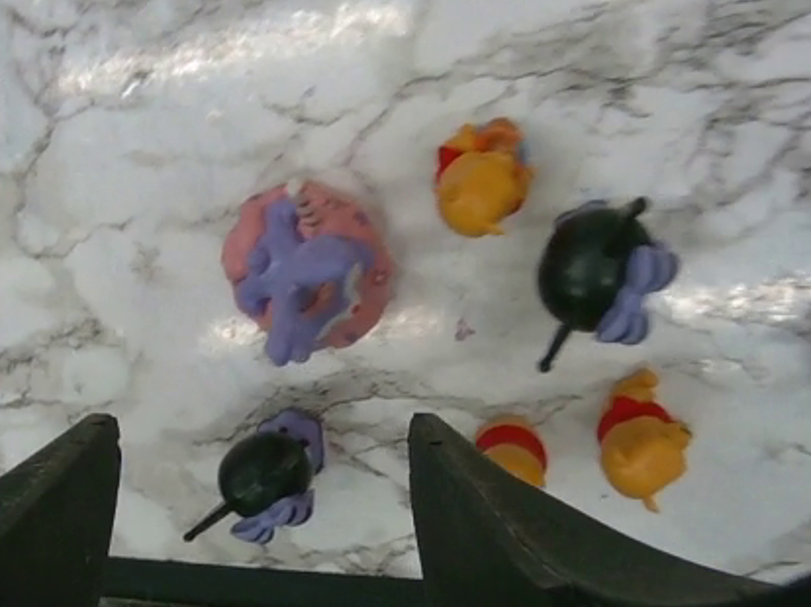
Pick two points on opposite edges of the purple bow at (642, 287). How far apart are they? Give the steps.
True size: about 2.9 cm
Endpoints: (615, 342), (663, 246)
Apparent size = sqrt((663 - 615)^2 + (342 - 246)^2) = 107 px
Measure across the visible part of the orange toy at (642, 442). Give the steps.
True size: about 2.9 cm
Endpoints: (602, 466), (678, 422)
Apparent size = sqrt((678 - 602)^2 + (466 - 422)^2) = 88 px
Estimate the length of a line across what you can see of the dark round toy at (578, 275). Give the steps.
True size: about 2.4 cm
Endpoints: (542, 252), (613, 298)
Apparent size = sqrt((613 - 542)^2 + (298 - 252)^2) = 85 px
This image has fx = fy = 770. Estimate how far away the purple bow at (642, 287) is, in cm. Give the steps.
Distance from the camera = focal length * true size / apparent size = 770 * 2.9 / 107 = 20.9 cm
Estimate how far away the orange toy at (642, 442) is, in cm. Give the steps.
Distance from the camera = focal length * true size / apparent size = 770 * 2.9 / 88 = 25.4 cm
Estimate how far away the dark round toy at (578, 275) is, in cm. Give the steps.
Distance from the camera = focal length * true size / apparent size = 770 * 2.4 / 85 = 21.7 cm
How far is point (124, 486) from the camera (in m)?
0.355
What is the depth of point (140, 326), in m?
0.326
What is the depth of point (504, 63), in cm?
25.5
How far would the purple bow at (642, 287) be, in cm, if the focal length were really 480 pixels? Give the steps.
Distance from the camera = focal length * true size / apparent size = 480 * 2.9 / 107 = 13.0 cm
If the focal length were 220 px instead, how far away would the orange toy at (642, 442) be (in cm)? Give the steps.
Distance from the camera = focal length * true size / apparent size = 220 * 2.9 / 88 = 7.2 cm
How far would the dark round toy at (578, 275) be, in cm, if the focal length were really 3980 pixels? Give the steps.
Distance from the camera = focal length * true size / apparent size = 3980 * 2.4 / 85 = 112.4 cm
